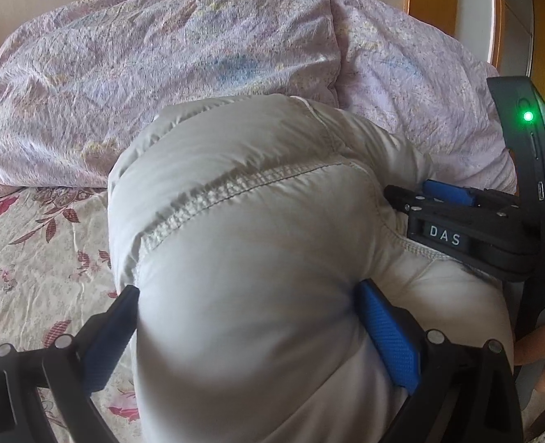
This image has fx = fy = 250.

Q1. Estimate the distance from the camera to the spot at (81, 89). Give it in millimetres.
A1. The distance from the camera to the spot at (81, 89) comes out to 238 millimetres.

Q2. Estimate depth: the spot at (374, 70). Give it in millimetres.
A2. In this image, the depth of the spot at (374, 70) is roughly 315 millimetres.

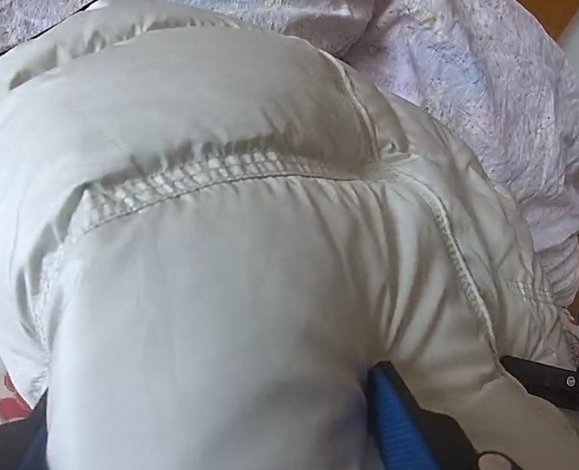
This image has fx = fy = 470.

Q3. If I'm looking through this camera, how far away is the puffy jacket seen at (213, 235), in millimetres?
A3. From where the picture was taken, the puffy jacket seen at (213, 235) is about 105 millimetres away.

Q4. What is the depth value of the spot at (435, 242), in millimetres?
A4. The camera depth at the spot at (435, 242) is 159 millimetres.

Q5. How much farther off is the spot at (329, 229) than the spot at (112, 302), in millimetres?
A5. The spot at (329, 229) is farther from the camera than the spot at (112, 302) by 27 millimetres.

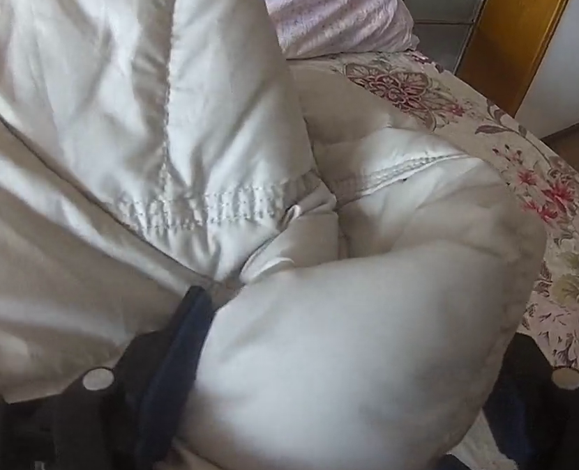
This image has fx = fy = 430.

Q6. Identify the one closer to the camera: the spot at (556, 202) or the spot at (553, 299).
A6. The nearer to the camera, of the spot at (556, 202) and the spot at (553, 299), is the spot at (553, 299).

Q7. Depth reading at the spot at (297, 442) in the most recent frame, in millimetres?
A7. From the lens, the spot at (297, 442) in the most recent frame is about 74 millimetres away.

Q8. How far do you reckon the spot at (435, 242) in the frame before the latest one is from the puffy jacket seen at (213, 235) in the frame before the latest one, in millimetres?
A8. The segment joining the spot at (435, 242) in the frame before the latest one and the puffy jacket seen at (213, 235) in the frame before the latest one has a length of 87 millimetres.

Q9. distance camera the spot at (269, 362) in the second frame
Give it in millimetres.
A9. The distance from the camera to the spot at (269, 362) in the second frame is 95 millimetres.

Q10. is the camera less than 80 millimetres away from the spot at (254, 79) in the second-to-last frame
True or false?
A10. false

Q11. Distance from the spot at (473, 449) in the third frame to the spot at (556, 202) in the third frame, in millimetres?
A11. Measured in 3D, the distance from the spot at (556, 202) in the third frame to the spot at (473, 449) in the third frame is 316 millimetres.

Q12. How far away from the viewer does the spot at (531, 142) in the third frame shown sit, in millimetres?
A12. The spot at (531, 142) in the third frame shown lies at roughly 486 millimetres from the camera.

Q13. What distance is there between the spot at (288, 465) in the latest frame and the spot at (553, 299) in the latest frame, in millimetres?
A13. The actual distance between the spot at (288, 465) in the latest frame and the spot at (553, 299) in the latest frame is close to 329 millimetres.

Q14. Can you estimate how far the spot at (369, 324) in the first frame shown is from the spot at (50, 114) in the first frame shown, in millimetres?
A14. As the crow flies, the spot at (50, 114) in the first frame shown to the spot at (369, 324) in the first frame shown is 422 millimetres.

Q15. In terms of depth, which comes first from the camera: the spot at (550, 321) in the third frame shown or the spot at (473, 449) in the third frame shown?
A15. Between the spot at (550, 321) in the third frame shown and the spot at (473, 449) in the third frame shown, the one more in the foreground is the spot at (473, 449) in the third frame shown.

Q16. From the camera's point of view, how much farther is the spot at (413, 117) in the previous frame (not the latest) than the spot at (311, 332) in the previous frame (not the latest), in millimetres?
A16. Behind the spot at (311, 332) in the previous frame (not the latest), at a greater camera distance, sits the spot at (413, 117) in the previous frame (not the latest), by 129 millimetres.

